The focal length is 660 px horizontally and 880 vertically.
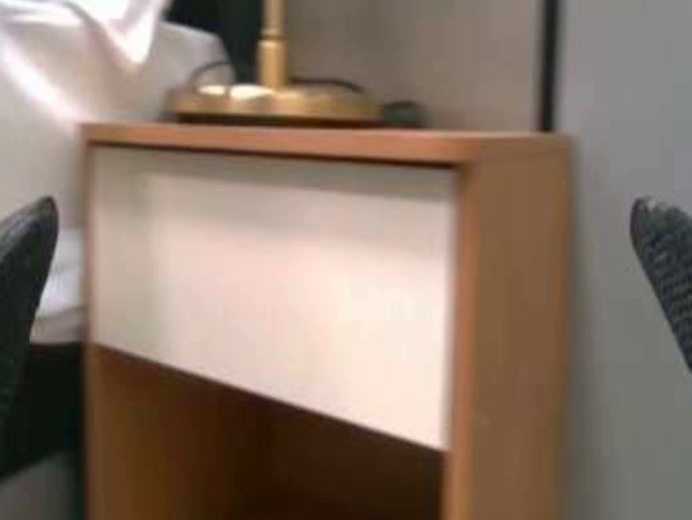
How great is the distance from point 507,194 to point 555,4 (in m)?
0.26

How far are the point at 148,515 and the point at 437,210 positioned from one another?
0.48m

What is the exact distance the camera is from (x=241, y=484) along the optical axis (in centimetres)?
86.7

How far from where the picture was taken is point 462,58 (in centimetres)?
73.9

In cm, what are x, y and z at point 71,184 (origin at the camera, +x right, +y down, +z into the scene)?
(-26.2, -5.3, 59.8)

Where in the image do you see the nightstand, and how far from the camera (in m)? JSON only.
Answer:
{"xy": [289, 294], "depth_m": 0.496}

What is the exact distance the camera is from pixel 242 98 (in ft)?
1.85

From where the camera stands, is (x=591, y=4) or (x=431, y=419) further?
(x=591, y=4)

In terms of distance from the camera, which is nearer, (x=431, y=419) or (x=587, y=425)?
(x=431, y=419)

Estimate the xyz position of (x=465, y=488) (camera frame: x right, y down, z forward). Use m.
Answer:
(0.081, 0.119, 0.472)

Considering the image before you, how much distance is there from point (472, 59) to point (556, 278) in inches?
8.00

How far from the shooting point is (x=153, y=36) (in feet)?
2.17

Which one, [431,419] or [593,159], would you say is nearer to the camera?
[431,419]

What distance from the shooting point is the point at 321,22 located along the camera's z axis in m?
0.82

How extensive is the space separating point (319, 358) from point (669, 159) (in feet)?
1.27

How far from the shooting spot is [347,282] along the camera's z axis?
469 millimetres

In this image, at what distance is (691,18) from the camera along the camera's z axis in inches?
24.46

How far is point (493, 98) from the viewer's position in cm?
72.7
